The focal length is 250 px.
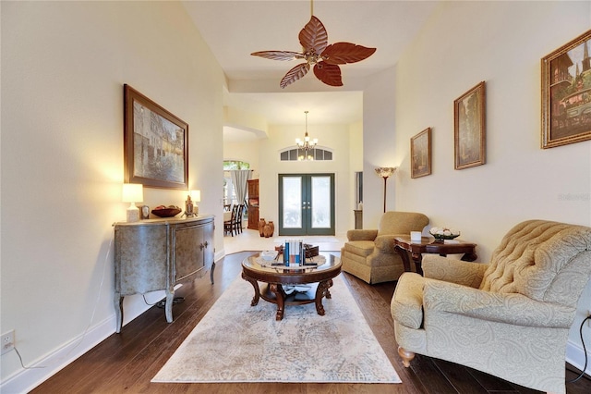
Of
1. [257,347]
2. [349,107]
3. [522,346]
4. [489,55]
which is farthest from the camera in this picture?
[349,107]

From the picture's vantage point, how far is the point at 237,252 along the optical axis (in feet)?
18.2

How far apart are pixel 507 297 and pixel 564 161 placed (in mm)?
1130

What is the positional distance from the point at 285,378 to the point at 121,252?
5.81ft

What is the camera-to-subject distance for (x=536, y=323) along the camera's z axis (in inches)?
54.4

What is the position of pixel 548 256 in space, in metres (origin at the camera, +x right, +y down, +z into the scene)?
(1.43, 0.33, 1.38)

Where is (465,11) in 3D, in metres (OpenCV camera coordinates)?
(1.96, -2.13, 2.83)

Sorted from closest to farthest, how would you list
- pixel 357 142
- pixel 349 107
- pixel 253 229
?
pixel 349 107 → pixel 357 142 → pixel 253 229

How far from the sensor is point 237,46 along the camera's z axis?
4336mm

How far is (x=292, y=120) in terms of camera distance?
7.60 meters

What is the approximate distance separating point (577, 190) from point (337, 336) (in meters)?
2.04

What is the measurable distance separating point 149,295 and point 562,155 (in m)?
3.98

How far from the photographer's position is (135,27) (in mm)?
2557

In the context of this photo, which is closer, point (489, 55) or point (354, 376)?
point (354, 376)

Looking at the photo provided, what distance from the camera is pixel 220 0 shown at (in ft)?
10.9

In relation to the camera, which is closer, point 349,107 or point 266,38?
point 266,38

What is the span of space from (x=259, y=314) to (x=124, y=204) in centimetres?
174

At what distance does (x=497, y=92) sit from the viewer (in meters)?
2.37

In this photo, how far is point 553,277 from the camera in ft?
4.50

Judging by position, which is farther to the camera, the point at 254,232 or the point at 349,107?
the point at 254,232

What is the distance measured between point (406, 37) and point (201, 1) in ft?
10.5

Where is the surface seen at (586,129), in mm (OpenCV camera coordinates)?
(1898, -442, 1604)

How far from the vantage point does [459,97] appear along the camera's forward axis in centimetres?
291
